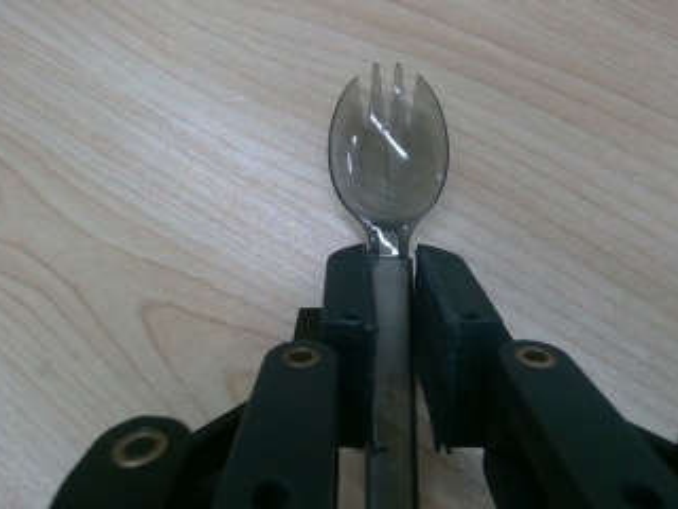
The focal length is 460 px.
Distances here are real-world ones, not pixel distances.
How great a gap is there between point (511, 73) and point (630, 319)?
75mm

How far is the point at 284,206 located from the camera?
0.12m

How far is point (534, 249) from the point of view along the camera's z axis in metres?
0.12

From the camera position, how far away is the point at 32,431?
0.11 metres

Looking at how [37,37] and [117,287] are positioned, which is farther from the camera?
[37,37]

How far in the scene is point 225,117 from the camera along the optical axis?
0.434 feet

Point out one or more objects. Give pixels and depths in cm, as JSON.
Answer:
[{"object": "smoky translucent spork", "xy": [388, 149], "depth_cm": 9.6}]

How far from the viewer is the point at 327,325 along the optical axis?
7.3cm

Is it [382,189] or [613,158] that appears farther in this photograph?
[613,158]

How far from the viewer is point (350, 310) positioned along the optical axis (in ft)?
0.24

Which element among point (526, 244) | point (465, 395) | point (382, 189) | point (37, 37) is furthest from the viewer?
point (37, 37)

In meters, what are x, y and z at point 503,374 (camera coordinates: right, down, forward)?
(0.023, 0.017, 0.065)

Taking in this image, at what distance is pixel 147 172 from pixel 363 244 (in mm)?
69

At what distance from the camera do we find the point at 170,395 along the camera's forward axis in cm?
11.1

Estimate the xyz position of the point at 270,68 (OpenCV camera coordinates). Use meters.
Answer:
(-0.020, -0.055, 0.137)

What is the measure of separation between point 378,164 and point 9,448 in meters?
0.11

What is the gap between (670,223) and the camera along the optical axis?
116mm

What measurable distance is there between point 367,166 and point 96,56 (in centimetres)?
10.0
